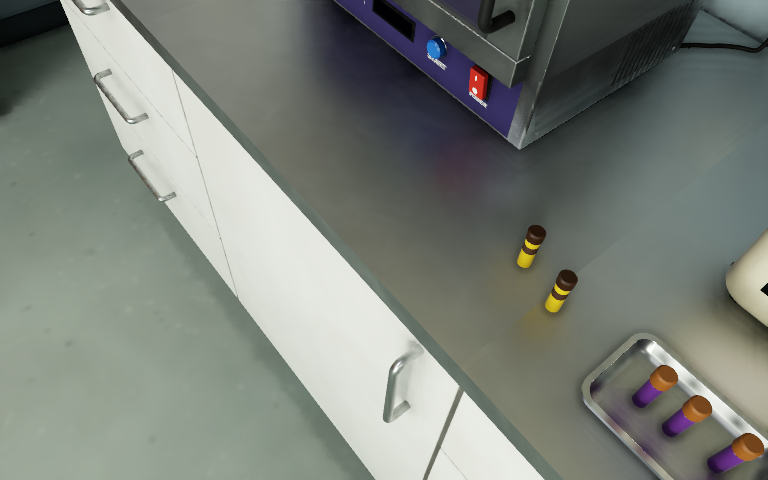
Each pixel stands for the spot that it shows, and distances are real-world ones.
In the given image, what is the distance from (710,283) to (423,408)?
34.0 cm

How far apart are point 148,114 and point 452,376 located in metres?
0.859

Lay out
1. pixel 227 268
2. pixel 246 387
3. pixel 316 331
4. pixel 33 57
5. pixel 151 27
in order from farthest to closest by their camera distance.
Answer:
pixel 33 57
pixel 246 387
pixel 227 268
pixel 316 331
pixel 151 27

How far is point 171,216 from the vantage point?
1.652 metres

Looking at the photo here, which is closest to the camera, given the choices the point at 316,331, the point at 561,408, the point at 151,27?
the point at 561,408

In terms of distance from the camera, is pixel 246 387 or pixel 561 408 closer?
pixel 561 408

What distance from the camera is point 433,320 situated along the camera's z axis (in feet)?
1.782

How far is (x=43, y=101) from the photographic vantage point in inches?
74.38

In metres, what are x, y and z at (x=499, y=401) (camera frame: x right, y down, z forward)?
(0.097, 0.135, 0.502)

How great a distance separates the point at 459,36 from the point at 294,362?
2.635 ft

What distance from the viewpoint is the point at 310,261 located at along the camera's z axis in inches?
30.71

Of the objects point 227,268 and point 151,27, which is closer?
point 151,27

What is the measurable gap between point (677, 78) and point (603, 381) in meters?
0.454

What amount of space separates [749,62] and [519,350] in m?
0.557

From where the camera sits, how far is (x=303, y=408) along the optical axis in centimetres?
135.6

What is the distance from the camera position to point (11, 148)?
1.768 metres

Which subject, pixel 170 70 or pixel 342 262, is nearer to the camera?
pixel 342 262

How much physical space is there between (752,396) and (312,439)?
979mm

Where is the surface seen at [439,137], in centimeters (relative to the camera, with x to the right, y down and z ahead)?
(6.3, -11.6, 68.1)

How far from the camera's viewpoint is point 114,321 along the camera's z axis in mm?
1458

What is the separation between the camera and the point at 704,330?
551mm

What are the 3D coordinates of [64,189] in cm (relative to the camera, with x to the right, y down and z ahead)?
(-89.9, -14.2, 168.8)

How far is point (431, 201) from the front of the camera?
0.625 m
